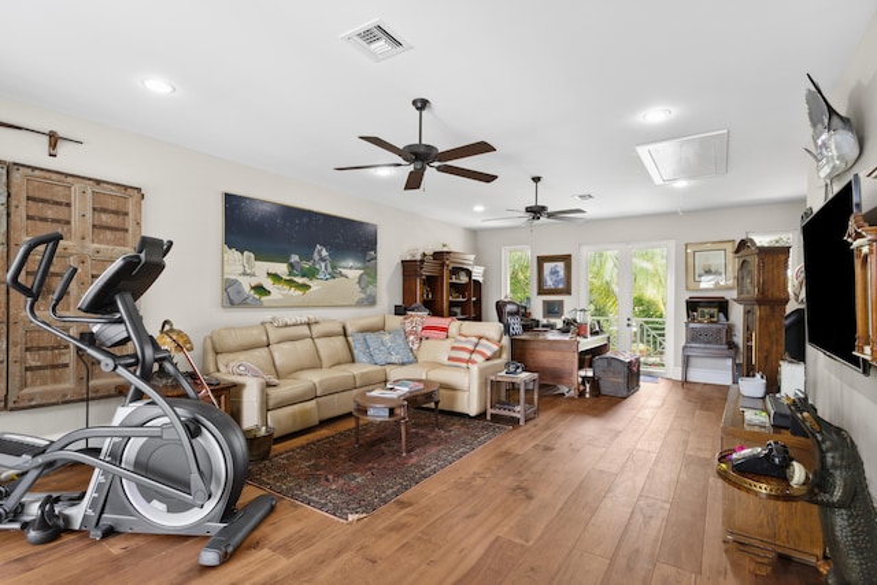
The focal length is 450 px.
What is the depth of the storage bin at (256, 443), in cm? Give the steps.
Opposite edges: (258, 425), (258, 461)
Physical size ≈ 26.5 cm
Apparent size = 461 - 425 = 36 px
Distance from the camera = focal length · physical size / apparent size = 450 · 26.5 / 36 = 331.2 cm
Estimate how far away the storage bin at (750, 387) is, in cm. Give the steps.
Opposite edges: (738, 386), (766, 386)
Physical size ≈ 18.5 cm
Apparent size = 766 - 738 = 28 px
Distance from the camera = focal length · physical size / apparent size = 450 · 18.5 / 28 = 297.3 cm
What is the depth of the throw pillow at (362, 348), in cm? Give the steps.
Opposite edges: (356, 332), (365, 363)
Physical size ≈ 38.5 cm
Apparent size = √((365 - 356)² + (363 - 332)²) = 32 px
Distance from the camera = focal length · physical size / apparent size = 450 · 38.5 / 32 = 541.4 cm
